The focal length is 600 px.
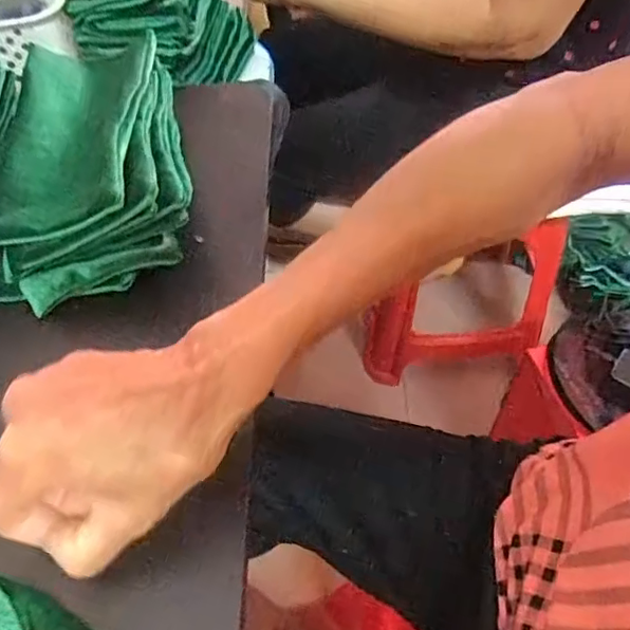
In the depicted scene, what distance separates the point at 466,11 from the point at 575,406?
1.628ft

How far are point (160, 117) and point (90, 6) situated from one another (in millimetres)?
243

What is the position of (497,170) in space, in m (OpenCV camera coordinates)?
(0.084, -0.066, 0.278)

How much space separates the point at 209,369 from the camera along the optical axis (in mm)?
242

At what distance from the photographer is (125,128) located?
1.181ft

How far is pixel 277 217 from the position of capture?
3.027ft

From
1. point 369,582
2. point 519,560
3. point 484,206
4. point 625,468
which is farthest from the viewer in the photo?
point 369,582

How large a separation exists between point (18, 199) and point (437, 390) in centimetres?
99.4

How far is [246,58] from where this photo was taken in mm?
738

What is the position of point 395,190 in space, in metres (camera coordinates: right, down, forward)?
(0.038, -0.059, 0.286)

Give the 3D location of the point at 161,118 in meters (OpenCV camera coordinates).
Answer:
(-0.102, -0.130, 0.397)

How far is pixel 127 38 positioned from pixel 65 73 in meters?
0.176

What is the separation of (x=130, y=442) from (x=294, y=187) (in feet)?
2.376

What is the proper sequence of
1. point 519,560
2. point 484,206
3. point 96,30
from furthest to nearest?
point 96,30 → point 519,560 → point 484,206

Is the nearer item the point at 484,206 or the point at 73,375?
the point at 73,375

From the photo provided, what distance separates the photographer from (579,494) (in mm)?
381

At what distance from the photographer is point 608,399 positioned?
30.00 inches

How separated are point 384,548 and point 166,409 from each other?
0.296 meters

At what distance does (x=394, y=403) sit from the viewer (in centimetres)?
124.7

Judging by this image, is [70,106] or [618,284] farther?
[618,284]

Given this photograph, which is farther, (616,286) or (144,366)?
(616,286)

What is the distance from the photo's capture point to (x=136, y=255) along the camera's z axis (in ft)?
1.192

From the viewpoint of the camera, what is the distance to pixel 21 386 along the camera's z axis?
0.241m
